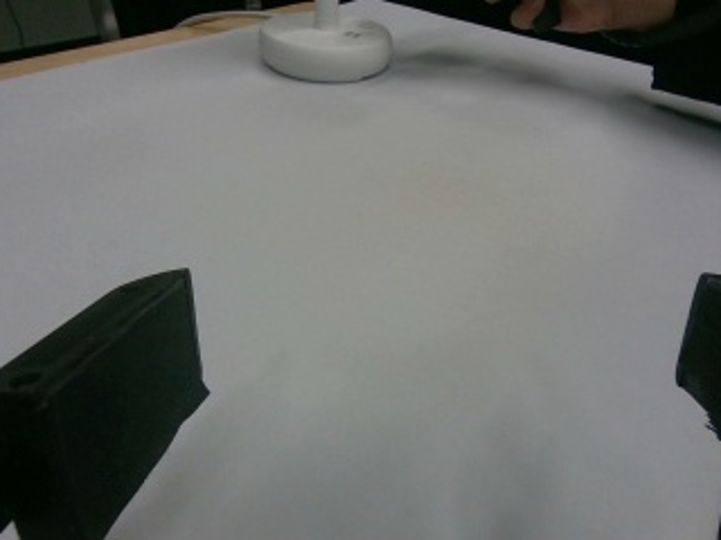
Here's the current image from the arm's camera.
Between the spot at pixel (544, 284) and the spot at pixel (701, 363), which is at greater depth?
The spot at pixel (544, 284) is deeper.
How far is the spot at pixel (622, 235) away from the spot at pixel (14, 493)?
Best guess: 11.0 inches.
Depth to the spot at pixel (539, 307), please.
Maybe 8.5 inches.
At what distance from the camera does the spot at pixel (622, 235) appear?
10.4 inches from the camera.
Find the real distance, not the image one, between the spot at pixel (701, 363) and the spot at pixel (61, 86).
Close to 17.5 inches.
